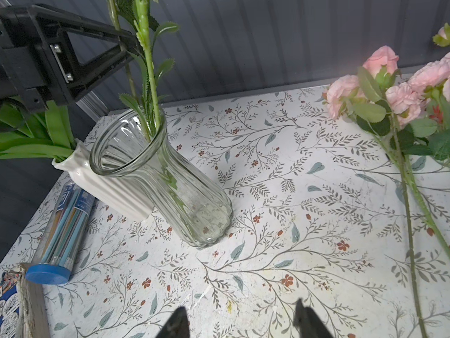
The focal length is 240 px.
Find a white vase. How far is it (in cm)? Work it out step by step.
Position in the image: (118, 191)
Edge pixels: (69, 156), (149, 214)
Apparent size = √((149 − 69)² + (214 − 156)²) = 99 px
Physical size ≈ 17.3 cm
Depth = focal length × physical size ÷ apparent size = 240 × 17.3 ÷ 99 = 41.9 cm
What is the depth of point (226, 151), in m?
0.516
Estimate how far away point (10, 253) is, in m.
0.589
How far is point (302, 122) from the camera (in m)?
0.484
